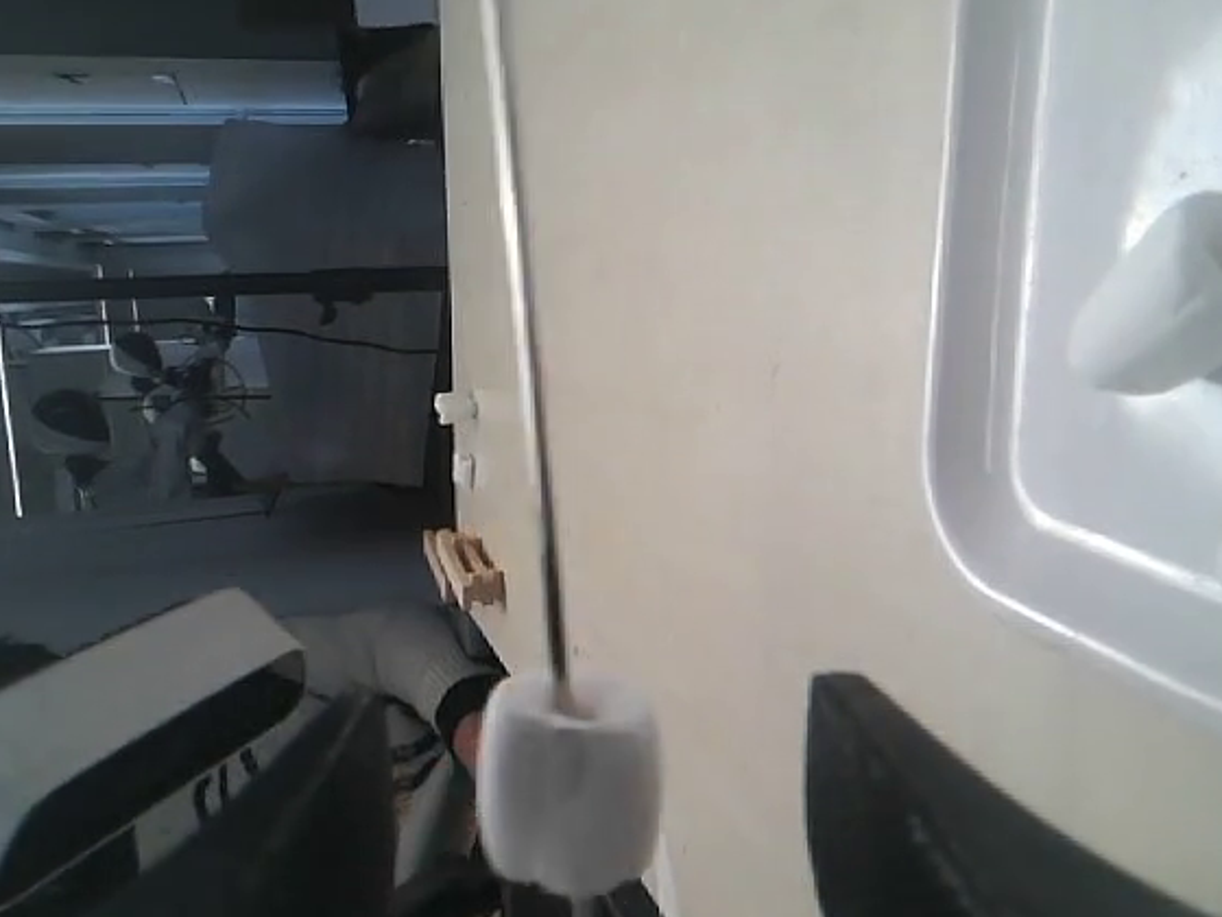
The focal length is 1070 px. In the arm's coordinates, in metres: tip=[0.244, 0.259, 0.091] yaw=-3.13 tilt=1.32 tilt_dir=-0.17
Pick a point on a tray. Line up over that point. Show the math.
Tray: at (983, 433)
Where the gripper would land: right of the image
Gap right in the image ≈ -0.080 m
Gap up in the image ≈ 0.025 m
Image right, in the arm's axes = (cos(yaw), sin(yaw)) = (cos(-3.13), sin(-3.13)) = (-1.000, -0.012)
Image up, in the arm's axes = (-sin(yaw), cos(yaw)) = (0.012, -1.000)
Move = gap right * image right + gap up * image up = -0.080 * (-1.000, -0.012) + 0.025 * (0.012, -1.000) = (0.080, -0.024) m
Target = tip + move = (0.244, 0.259) + (0.080, -0.024) = (0.324, 0.235) m
Length of the move = sqrt(0.080^2 + (-0.024)^2) = 0.084 m
Lined up before the move (within 0.02 m)? 0.084 >= 0.02, so no
